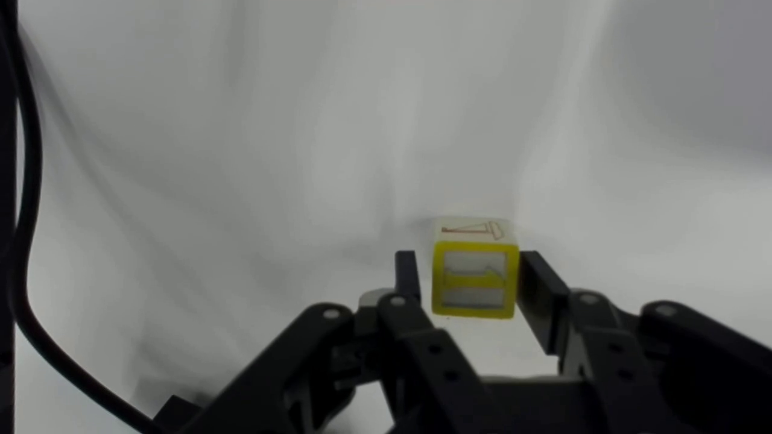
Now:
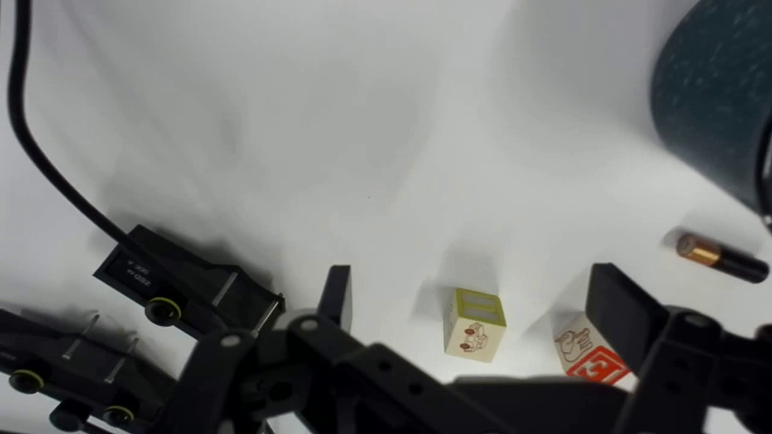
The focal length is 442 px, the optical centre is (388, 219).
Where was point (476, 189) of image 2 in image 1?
[590, 287]
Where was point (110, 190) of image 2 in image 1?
[141, 356]
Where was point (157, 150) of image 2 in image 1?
[189, 302]
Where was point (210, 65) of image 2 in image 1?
[237, 193]
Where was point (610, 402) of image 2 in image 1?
on the gripper
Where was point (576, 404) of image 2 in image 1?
on the gripper
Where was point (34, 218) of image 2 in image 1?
[62, 401]
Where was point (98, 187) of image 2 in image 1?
[127, 354]
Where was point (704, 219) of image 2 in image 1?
out of view
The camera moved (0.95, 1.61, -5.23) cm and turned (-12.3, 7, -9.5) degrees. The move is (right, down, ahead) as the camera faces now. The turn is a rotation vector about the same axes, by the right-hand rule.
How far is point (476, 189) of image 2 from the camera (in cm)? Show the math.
Same point in image 1: (590, 287)
Lens distortion: small
Without the rotation = (590, 287) rotated by (12.3, -7, 9.5) degrees = (520, 217)
Shift in x = 520 − 476 = 44 px
Pixels from centre = 520 − 388 = 132 px
Depth = (focal length × move right − pixels from centre × move ahead) ÷ shift = (442 × 0.95 − 132 × (-5.23)) ÷ 44 = (419.9 − (-690.36)) ÷ 44 = 1110.26 ÷ 44 = 25.2 cm
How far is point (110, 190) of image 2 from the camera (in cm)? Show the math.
Same point in image 1: (141, 356)
Lens distortion: small
Without the rotation = (141, 356) rotated by (12.3, -7, 9.5) degrees = (62, 216)
Shift in x = 62 − 110 = -48 px
Pixels from centre = 62 − 388 = -326 px
Depth = (focal length × move right − pixels from centre × move ahead) ÷ shift = (442 × 0.95 − (-326) × (-5.23)) ÷ (-48) = (419.9 − 1704.98) ÷ (-48) = -1285.08 ÷ (-48) = 26.8 cm
